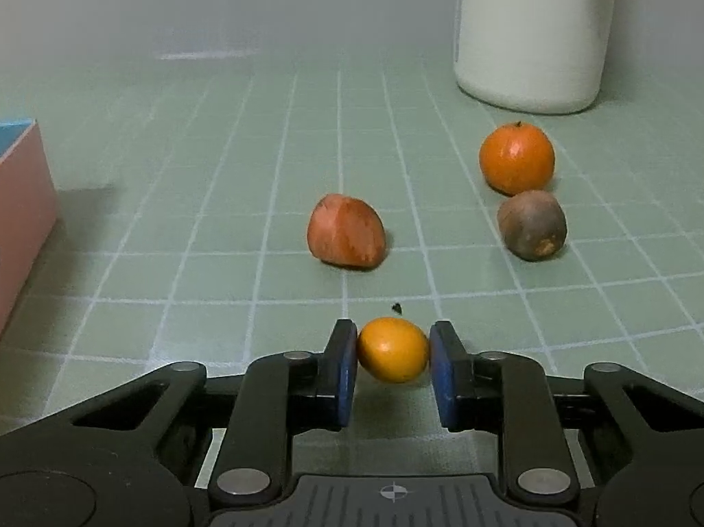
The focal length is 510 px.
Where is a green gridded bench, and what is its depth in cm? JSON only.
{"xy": [670, 286], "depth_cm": 21.4}
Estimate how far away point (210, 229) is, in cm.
24.3
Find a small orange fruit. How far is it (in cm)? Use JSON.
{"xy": [393, 349], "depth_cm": 13.7}
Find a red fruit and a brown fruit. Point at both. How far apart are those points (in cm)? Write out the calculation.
Red fruit: pixel (345, 231), depth ≈ 20.8 cm
Brown fruit: pixel (532, 224), depth ≈ 21.7 cm
Gap in the image plane ≈ 8.0 cm
Depth gap = 21.7 − 20.8 = 0.9 cm
Distance = √(gap in the image plane² + depth gap²) = √(8.0² + 0.9²) = 8.1 cm
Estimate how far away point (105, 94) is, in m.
0.41
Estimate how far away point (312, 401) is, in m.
0.10
